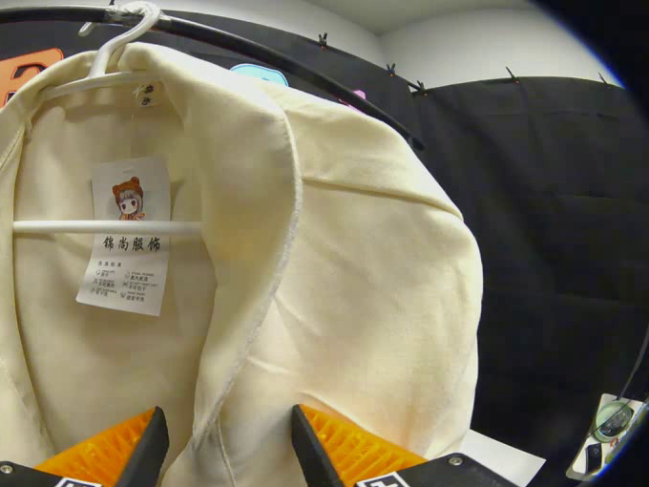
Let me know the depth of the spot at <305, 397>. No need to be exact.

0.12 m.

How much farther than the spot at <269, 215> is the spot at <317, 336> from the camera? No need to be exact.

0.02 m.

How far is the spot at <111, 238> from me, looking through this camera? No need to be exact.

0.13 m.

is the spot at <176, 279> further away than 0.09 m from cam
Return a boolean.

True

How far apart are the spot at <305, 397> and the spot at <254, 137> in real space, point to point? No need to be exact.

0.12 m.

What is the depth value of the spot at <254, 137>? No need to be exact.

0.09 m.

please estimate depth for the spot at <411, 265>
No need to be exact.

0.12 m.

